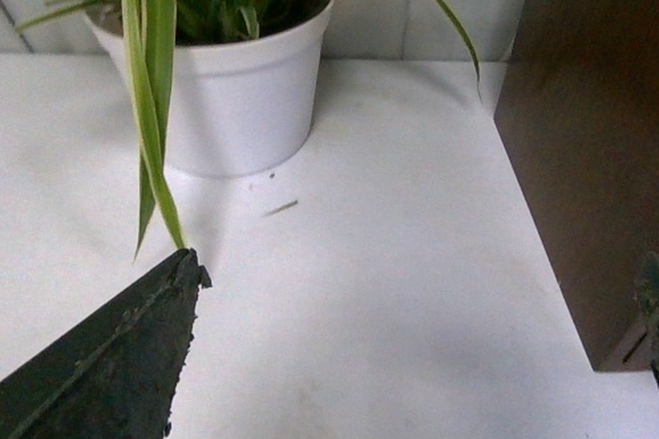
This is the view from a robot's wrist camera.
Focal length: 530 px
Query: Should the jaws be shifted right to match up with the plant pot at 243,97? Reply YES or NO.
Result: NO.
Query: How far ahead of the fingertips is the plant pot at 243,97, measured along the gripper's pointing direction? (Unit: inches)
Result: 10.5
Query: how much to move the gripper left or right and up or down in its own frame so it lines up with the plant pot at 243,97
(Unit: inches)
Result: left 3.6; down 2.9
